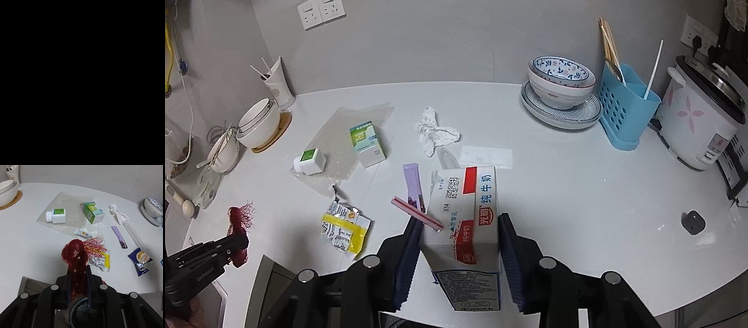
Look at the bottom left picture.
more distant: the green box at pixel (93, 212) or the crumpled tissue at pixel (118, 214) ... the crumpled tissue
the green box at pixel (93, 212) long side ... 9 cm
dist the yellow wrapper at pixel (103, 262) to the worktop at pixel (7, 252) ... 31 cm
